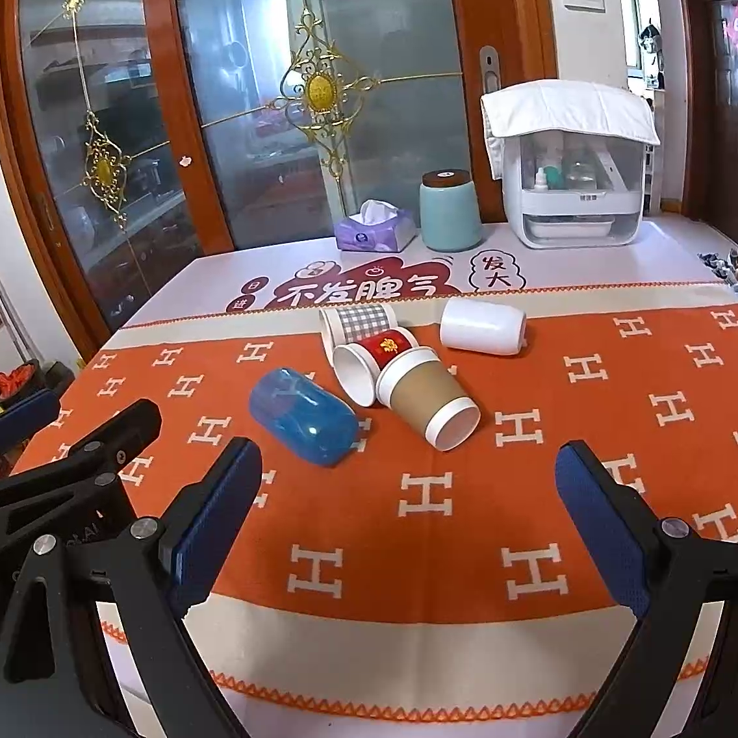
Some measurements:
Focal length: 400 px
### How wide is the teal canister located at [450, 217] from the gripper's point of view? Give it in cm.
11

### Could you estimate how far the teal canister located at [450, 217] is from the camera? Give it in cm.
69

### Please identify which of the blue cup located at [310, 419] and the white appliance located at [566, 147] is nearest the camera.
blue cup

